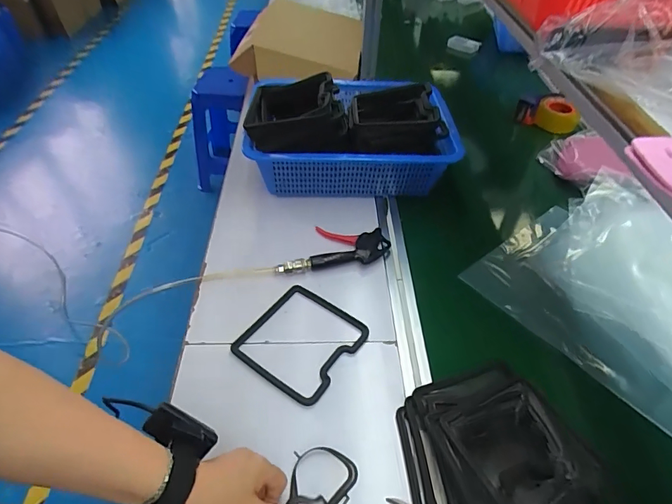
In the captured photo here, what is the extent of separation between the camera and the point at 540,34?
39.4 centimetres

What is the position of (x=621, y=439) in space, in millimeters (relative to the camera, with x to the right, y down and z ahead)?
(377, 249, 578)

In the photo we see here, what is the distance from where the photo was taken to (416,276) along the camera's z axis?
85.2cm

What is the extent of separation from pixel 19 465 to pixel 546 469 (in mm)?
508

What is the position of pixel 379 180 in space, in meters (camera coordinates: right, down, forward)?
(0.080, -0.131, 0.800)

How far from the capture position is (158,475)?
1.229 feet

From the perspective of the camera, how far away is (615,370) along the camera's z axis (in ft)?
2.003

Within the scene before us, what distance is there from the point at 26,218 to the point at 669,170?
2041mm

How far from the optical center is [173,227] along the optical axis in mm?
1744

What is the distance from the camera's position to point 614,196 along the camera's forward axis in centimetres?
84.0

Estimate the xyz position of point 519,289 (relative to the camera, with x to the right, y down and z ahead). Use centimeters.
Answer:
(30.0, 6.1, 71.7)

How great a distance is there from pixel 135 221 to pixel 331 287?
1345 millimetres

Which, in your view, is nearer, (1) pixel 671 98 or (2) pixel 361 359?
(1) pixel 671 98

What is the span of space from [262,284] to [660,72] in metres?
0.541

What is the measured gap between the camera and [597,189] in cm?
85.4

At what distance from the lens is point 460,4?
5.659ft

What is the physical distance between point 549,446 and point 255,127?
23.75 inches

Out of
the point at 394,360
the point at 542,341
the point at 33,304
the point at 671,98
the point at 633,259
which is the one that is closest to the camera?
the point at 671,98

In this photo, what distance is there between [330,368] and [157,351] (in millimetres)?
963

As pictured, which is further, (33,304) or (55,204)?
(55,204)

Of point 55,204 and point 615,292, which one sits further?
point 55,204

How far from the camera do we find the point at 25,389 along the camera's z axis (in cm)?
33.9

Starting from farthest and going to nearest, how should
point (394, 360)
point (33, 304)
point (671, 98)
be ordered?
point (33, 304)
point (394, 360)
point (671, 98)
